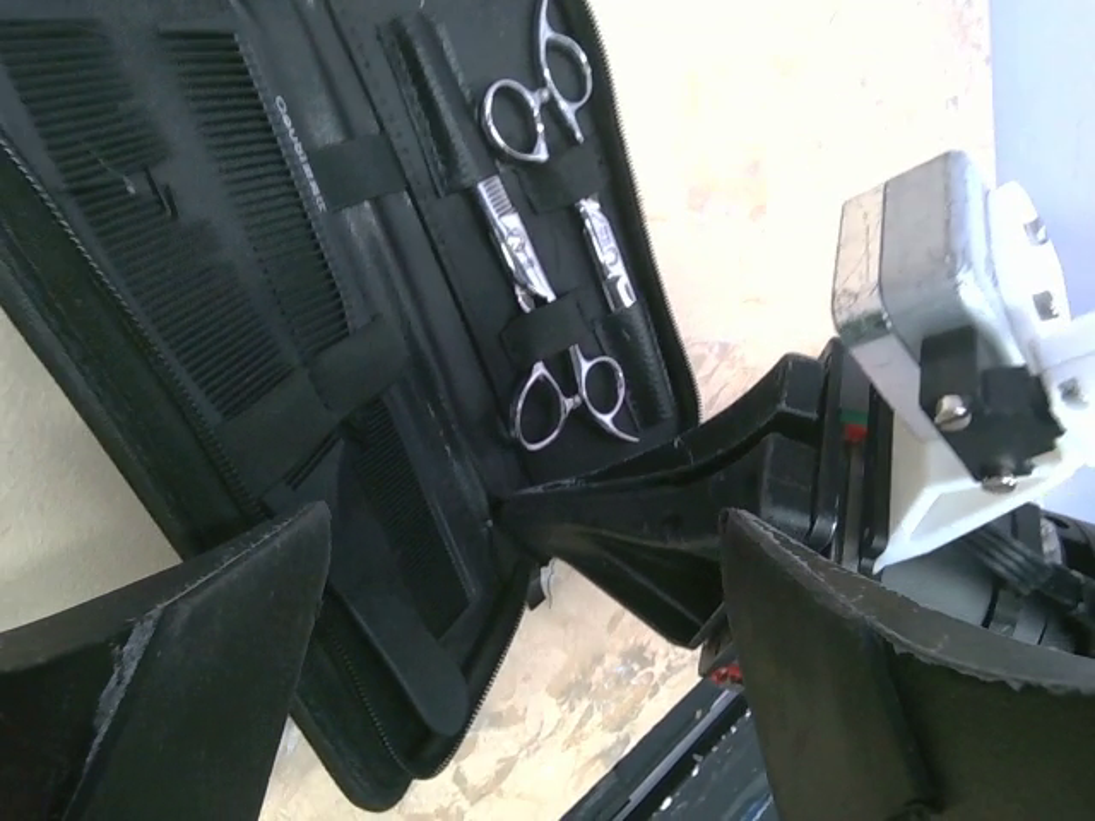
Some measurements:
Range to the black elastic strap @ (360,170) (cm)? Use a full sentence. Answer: The black elastic strap @ (360,170) is at a depth of 20.1 cm.
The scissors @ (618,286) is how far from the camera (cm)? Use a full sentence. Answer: The camera is separated from the scissors @ (618,286) by 26.5 cm.
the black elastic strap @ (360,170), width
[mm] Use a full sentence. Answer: The span of the black elastic strap @ (360,170) from edge to edge is 17 mm.
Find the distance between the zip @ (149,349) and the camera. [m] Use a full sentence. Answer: Relative to the camera, the zip @ (149,349) sits at a depth of 0.151 m.
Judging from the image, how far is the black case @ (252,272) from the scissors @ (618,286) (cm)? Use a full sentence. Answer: The black case @ (252,272) and the scissors @ (618,286) sit about 13.9 cm from each other.
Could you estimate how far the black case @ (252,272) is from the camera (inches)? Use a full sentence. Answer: Looking through the camera, the black case @ (252,272) is about 6.8 in away.
